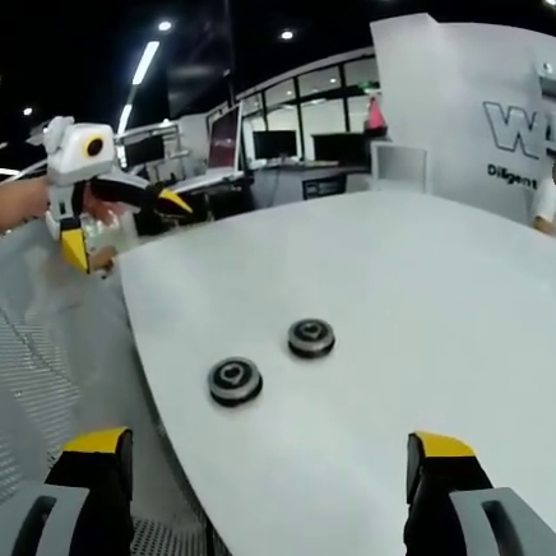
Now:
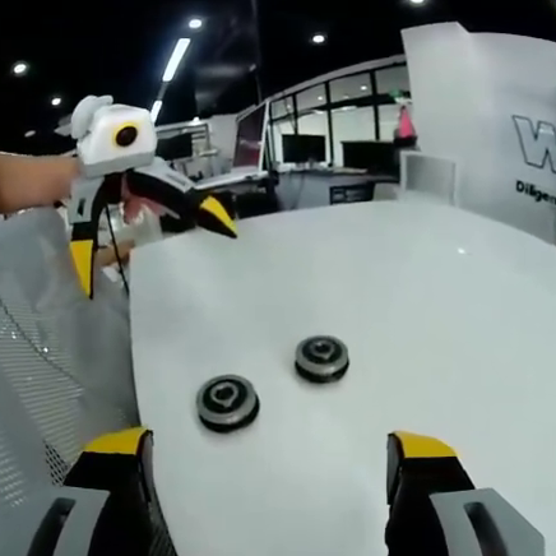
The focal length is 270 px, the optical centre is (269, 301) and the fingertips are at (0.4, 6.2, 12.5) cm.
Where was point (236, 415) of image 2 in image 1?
[243, 391]
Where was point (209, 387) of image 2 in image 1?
[219, 367]
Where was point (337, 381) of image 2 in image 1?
[326, 356]
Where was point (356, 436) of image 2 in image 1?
[350, 408]
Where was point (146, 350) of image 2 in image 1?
[148, 342]
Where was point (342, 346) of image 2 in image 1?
[328, 326]
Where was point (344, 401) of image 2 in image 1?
[335, 375]
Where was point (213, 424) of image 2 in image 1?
[224, 399]
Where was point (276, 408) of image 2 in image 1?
[276, 382]
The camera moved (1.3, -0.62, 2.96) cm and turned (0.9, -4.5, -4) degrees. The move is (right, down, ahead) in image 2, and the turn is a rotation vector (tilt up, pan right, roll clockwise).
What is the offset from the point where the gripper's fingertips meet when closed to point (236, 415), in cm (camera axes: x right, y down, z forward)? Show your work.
Same point in image 1: (243, 391)
Lens distortion: too large to triangulate
Depth by eye ≈ 16.2 cm
Right of the camera ≈ -2.1 cm
Down from the camera ≈ 7.4 cm
From the fingertips = (right, down, depth) - fingertips = (-2.1, 7.4, 16.2) - (0.4, 6.2, 12.5) = (-2.5, 1.2, 3.7) cm
Between the fingers? no
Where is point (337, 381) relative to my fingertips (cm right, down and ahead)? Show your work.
Same point in image 1: (326, 356)
Lens distortion: too large to triangulate
Depth by eye ≈ 20.2 cm
Right of the camera ≈ 5.3 cm
Down from the camera ≈ 6.3 cm
From the fingertips = (right, down, depth) - fingertips = (5.3, 6.3, 20.2) - (0.4, 6.2, 12.5) = (4.9, 0.1, 7.7) cm
Between the fingers? no
